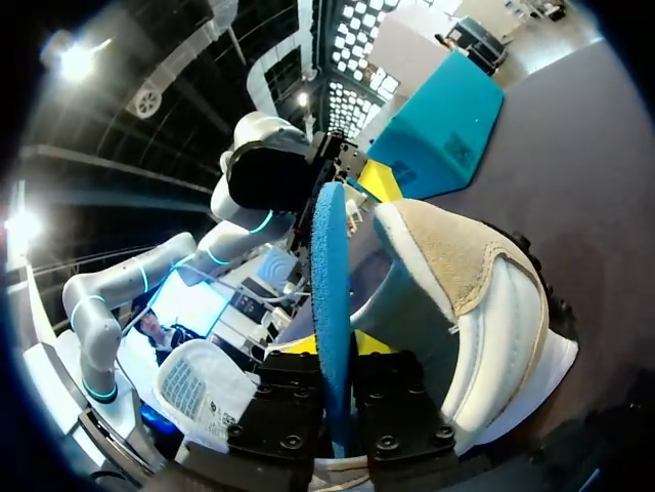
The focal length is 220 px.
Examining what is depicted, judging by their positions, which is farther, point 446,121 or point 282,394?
point 446,121

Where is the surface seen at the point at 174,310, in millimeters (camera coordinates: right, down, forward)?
(-1486, 512, 1439)

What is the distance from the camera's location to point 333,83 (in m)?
5.33

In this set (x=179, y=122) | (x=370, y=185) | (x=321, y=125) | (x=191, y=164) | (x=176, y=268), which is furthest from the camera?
(x=321, y=125)

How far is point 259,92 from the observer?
4.19m

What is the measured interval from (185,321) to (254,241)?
1.67 meters

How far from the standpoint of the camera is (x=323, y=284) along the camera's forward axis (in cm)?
7.4

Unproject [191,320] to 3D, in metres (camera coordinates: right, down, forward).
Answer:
(-1.317, 0.596, 1.491)

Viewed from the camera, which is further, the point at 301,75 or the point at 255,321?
the point at 301,75

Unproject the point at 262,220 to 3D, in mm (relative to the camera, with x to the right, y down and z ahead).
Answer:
(-143, -57, 369)

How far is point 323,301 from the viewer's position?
0.07 metres

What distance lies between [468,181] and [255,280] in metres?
4.77

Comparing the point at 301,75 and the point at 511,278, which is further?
the point at 301,75

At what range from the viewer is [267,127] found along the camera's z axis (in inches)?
9.91

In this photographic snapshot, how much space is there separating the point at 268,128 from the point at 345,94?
711.4 cm

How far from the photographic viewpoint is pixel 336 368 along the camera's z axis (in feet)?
0.25

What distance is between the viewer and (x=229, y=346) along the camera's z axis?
2.39 metres

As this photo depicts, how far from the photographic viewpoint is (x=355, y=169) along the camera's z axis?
0.15 meters

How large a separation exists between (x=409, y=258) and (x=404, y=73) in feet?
19.82

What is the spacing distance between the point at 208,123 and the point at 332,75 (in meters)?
4.03

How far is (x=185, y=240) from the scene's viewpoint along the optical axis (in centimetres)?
52.1

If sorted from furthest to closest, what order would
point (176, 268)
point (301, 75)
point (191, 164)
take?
point (301, 75), point (191, 164), point (176, 268)

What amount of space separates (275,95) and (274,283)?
5517mm
